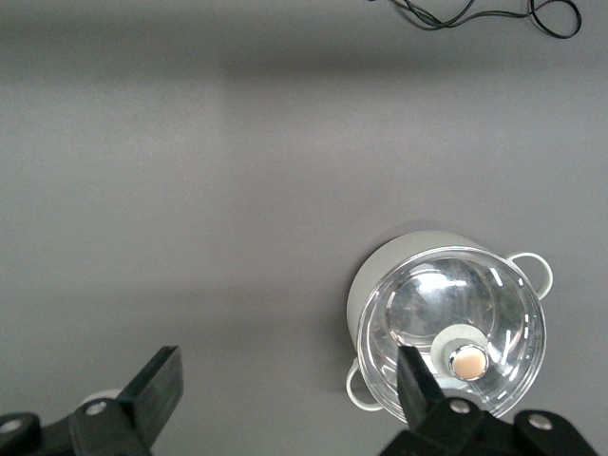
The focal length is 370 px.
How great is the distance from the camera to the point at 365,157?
1.847 feet

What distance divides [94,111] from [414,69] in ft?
1.604

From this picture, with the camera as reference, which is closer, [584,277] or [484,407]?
[484,407]

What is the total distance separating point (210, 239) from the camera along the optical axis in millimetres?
582

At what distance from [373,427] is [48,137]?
0.704 m

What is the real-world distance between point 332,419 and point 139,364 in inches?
13.34

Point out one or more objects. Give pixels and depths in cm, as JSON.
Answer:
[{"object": "pot", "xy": [452, 333], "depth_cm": 42.4}]

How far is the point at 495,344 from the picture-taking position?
1.740 feet

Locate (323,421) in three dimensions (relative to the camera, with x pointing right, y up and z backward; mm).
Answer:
(29, -326, -621)

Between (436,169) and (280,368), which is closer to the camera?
(436,169)

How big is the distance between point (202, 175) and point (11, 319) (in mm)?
403

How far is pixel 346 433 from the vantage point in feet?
2.047

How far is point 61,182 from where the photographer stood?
1.877 feet

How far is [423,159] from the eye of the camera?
1.846 feet

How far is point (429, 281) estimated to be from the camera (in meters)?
0.539

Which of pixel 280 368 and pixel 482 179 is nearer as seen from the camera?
pixel 482 179

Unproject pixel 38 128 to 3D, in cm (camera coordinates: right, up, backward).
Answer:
(-41.3, 15.5, -56.1)

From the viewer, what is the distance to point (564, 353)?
601 millimetres
